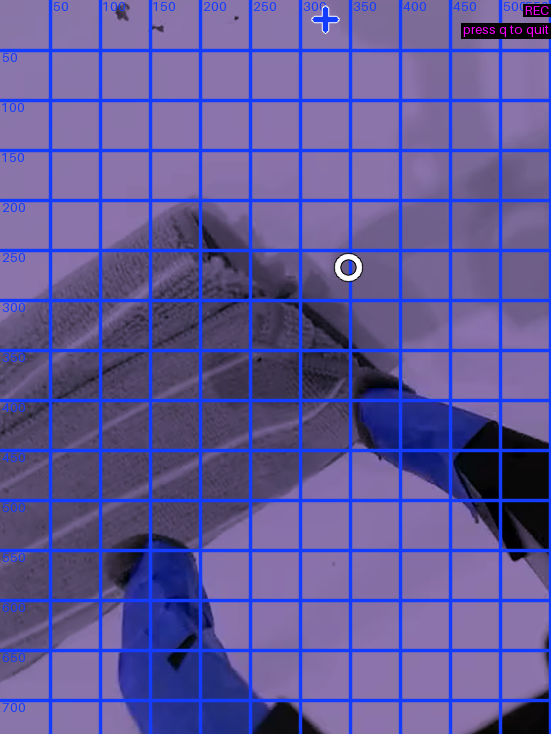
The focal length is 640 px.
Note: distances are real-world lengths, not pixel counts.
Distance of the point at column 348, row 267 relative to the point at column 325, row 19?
About 7.4 cm apart.
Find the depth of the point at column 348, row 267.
21.2 cm from the camera.
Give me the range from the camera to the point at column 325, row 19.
It's roughly 17.3 cm from the lens.
